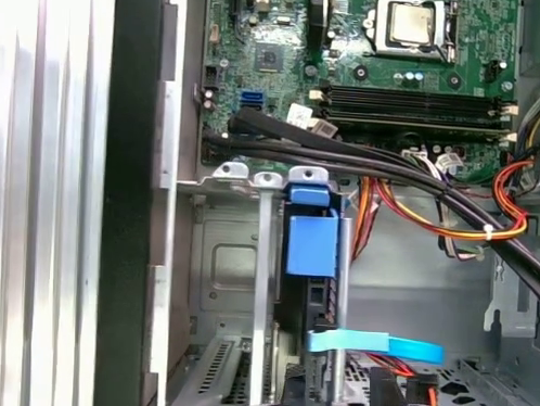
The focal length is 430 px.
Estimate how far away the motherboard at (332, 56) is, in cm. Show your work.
Actual span ≈ 24.4 cm
Edge pixels: (206, 52), (515, 62)
Span in the image = √((515 − 206)² + (62 − 52)²) = 309 px
Distance = focal length × actual span ÷ span in the image = 430 × 24.4 ÷ 309 = 34.0 cm
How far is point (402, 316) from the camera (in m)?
0.35
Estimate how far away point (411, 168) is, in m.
0.27
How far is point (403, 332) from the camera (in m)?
0.35
